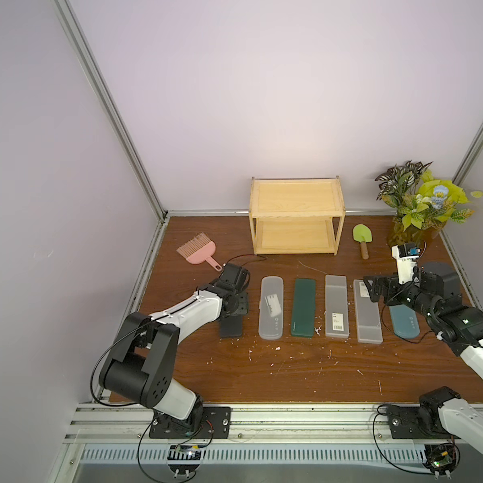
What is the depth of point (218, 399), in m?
0.791
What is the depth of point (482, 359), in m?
0.477
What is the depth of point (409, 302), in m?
0.637
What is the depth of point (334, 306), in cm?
94.2
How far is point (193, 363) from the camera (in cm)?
84.9
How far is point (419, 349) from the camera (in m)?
0.868
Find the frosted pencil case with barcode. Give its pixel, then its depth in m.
(336, 286), 0.988 m
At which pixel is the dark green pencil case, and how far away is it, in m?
(303, 321), 0.904 m
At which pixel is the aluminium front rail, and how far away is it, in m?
(315, 425), 0.762 m
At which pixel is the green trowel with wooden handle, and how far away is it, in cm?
(362, 234), 115.7 cm
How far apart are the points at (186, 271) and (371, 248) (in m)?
0.692
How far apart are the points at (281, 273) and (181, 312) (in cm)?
54.6
